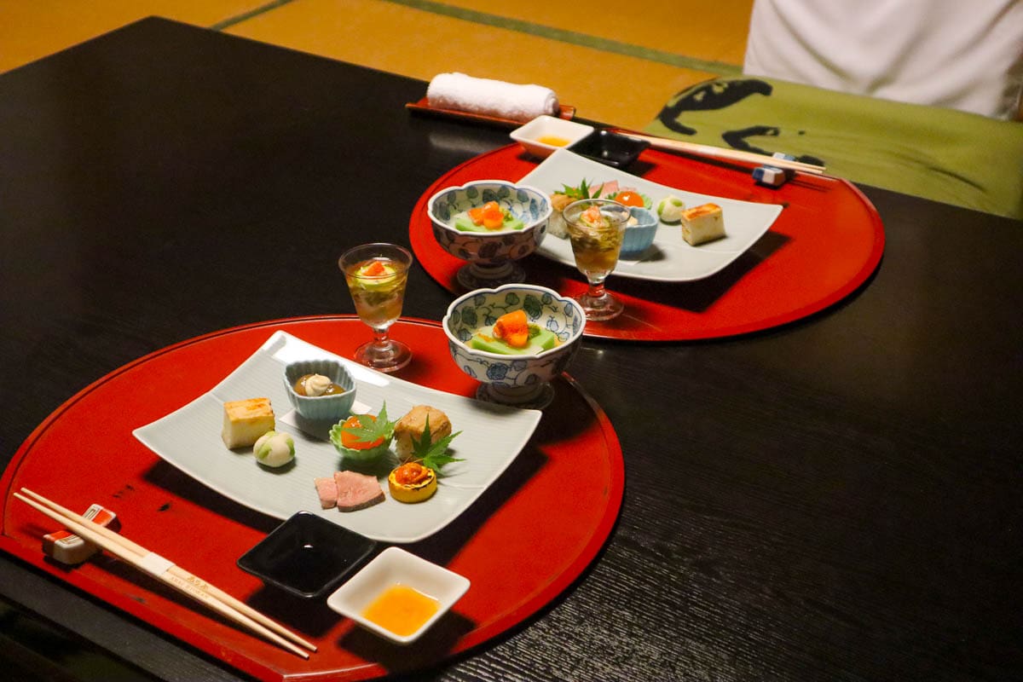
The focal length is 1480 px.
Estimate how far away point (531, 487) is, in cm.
102.8
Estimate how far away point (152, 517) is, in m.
0.999
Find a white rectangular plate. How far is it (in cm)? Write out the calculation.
Position in the image: (323, 460)
Edges: (136, 430), (513, 457)
Size in pixels = sqrt((513 - 136)**2 + (457 - 430)**2) = 378 px
Actual size ~ 26.6 cm
Distance = focal length * actual size / size in pixels = 1480 * 26.6 / 378 = 104.1 cm
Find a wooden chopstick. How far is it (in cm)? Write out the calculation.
Position in the image: (168, 574)
Edges: (14, 494), (315, 650)
Size in pixels = sqrt((315 - 14)**2 + (650 - 494)**2) = 339 px
Actual size ~ 21.2 cm
Distance = focal length * actual size / size in pixels = 1480 * 21.2 / 339 = 92.6 cm
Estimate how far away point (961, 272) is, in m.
1.306
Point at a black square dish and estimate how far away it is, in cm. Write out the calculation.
Position in the image: (307, 555)
Edges: (239, 563), (375, 547)
Size in pixels = sqrt((375 - 239)**2 + (563 - 547)**2) = 137 px
Actual size ~ 8.8 cm
Distance = focal length * actual size / size in pixels = 1480 * 8.8 / 137 = 95.1 cm
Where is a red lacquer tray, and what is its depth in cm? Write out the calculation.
Position in the image: (725, 300)
Edges: (409, 234), (880, 259)
Size in pixels = sqrt((880 - 409)**2 + (259 - 234)**2) = 472 px
Actual size ~ 41.8 cm
Distance = focal length * actual size / size in pixels = 1480 * 41.8 / 472 = 131.1 cm
